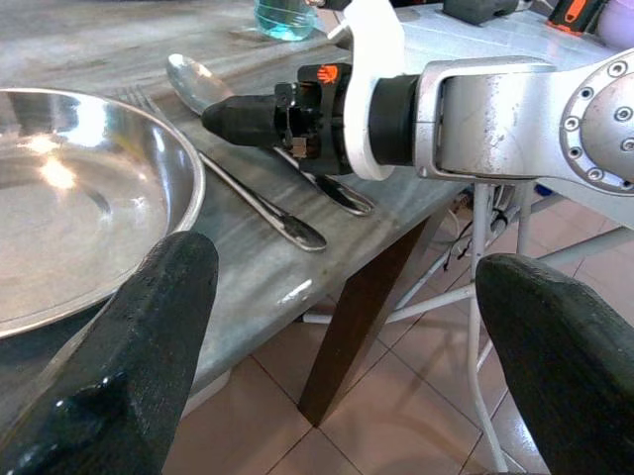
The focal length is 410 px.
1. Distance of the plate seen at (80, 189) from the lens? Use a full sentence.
The depth of the plate seen at (80, 189) is 20.7cm.
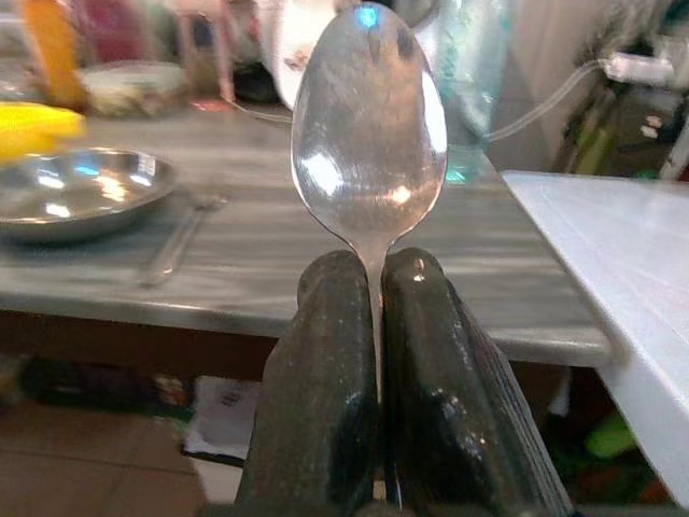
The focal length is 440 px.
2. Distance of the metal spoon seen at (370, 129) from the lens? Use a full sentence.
The depth of the metal spoon seen at (370, 129) is 11.1cm.
